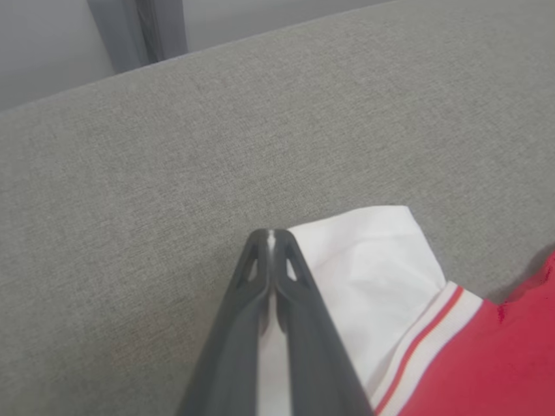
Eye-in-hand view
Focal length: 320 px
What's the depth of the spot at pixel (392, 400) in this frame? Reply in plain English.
From where the picture was taken, the spot at pixel (392, 400) is about 14.3 centimetres away.
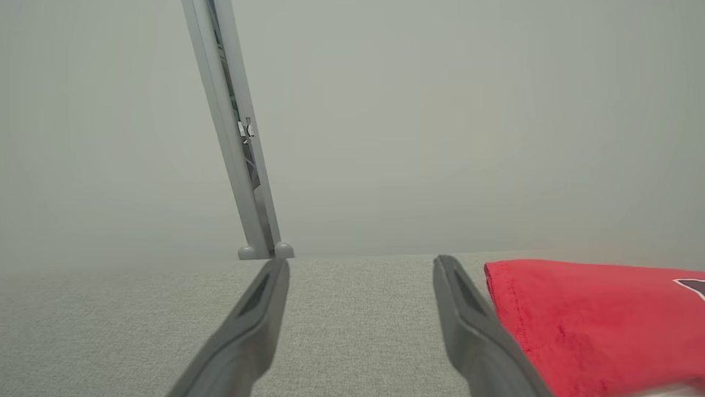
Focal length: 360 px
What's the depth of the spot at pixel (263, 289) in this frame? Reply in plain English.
From where the picture was taken, the spot at pixel (263, 289) is about 9.2 centimetres away.
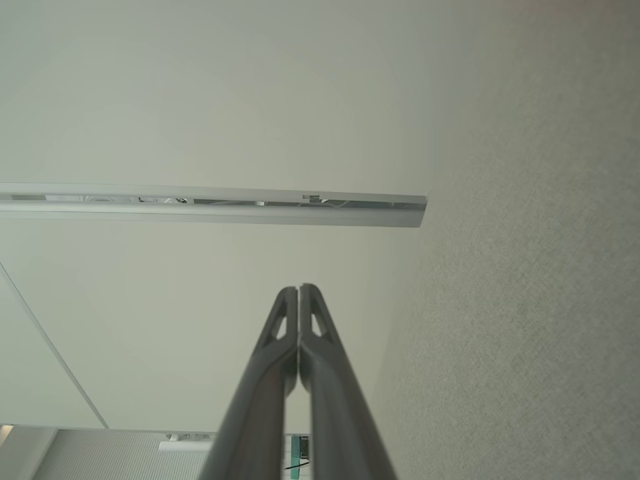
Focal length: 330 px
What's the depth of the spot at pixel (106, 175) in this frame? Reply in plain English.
From where the picture was taken, the spot at pixel (106, 175) is about 65.4 centimetres away.
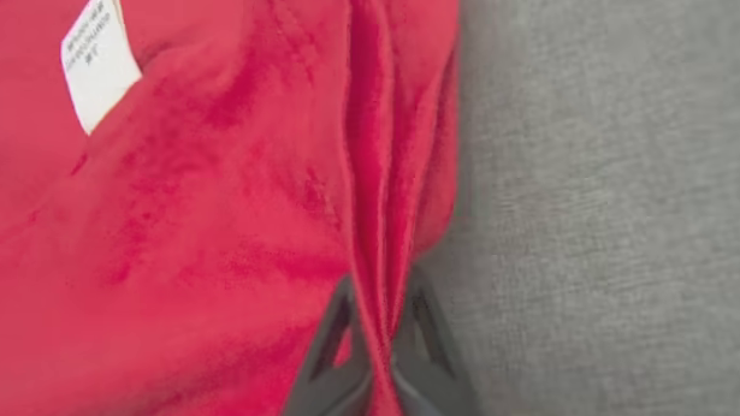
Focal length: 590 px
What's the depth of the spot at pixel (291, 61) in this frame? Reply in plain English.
From where the picture was taken, the spot at pixel (291, 61) is about 14.9 centimetres away.
